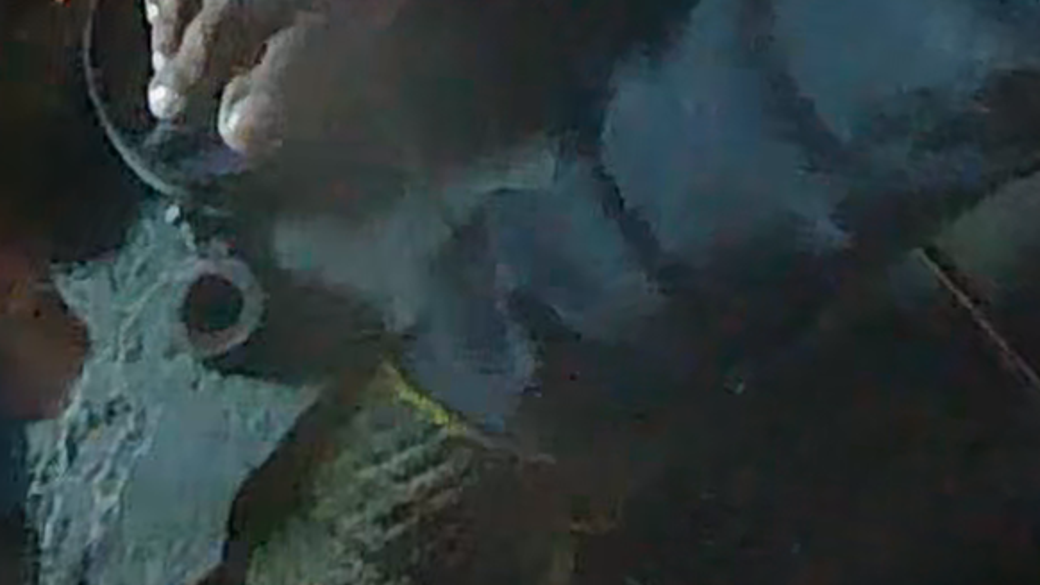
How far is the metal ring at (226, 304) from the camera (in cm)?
46.2
